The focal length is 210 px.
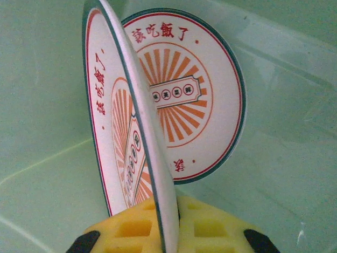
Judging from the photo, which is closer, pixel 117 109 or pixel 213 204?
pixel 117 109

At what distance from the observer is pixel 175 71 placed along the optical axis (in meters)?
0.209

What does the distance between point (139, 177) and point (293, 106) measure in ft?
0.485

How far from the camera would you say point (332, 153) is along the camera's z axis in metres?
0.183

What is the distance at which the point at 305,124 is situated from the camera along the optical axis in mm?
187

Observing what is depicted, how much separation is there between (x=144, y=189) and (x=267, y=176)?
134mm

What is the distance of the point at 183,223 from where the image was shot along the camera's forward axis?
0.067m

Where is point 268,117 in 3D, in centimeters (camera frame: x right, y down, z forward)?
(9.4, -0.8, 19.8)

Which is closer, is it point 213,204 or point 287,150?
point 287,150

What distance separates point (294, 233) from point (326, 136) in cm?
10.4

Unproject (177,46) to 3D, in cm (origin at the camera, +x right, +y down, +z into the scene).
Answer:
(0.8, -7.6, 20.1)

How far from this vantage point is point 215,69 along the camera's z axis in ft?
0.636

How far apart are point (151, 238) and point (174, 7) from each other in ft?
0.725

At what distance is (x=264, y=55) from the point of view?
7.42 inches

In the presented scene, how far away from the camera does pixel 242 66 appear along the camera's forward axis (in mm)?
199

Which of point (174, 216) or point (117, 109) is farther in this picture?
point (117, 109)

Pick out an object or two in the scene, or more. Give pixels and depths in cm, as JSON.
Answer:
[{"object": "orange sunburst", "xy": [122, 113], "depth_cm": 14.5}]

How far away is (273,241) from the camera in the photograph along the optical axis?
22.4 centimetres
